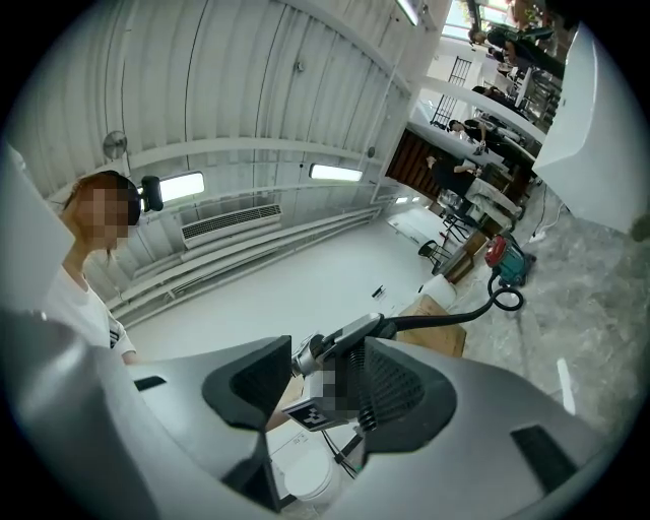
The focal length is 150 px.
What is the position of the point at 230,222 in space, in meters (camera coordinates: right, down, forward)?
(-1.142, -0.460, 1.590)

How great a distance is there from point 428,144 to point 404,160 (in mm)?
802

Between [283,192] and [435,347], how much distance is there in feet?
8.457

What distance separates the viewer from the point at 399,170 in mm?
3427

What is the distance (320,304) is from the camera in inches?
82.84

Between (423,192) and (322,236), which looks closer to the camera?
(322,236)

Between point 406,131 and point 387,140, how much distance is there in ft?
2.498

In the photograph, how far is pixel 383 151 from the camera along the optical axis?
284.5cm

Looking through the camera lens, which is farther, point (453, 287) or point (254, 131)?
point (453, 287)

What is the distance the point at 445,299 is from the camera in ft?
6.841

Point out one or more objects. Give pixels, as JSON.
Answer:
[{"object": "hose", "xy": [448, 320]}, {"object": "vacuum cleaner", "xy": [508, 260]}]

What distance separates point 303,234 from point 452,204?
3.659m

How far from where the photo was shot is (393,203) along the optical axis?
4966 millimetres

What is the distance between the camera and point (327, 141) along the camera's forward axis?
1.959m

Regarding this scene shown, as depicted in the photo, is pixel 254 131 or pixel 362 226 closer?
pixel 254 131

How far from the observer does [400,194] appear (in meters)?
4.998

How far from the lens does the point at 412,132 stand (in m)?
2.730

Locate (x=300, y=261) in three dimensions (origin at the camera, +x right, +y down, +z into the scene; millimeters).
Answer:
(-466, -11, 2560)
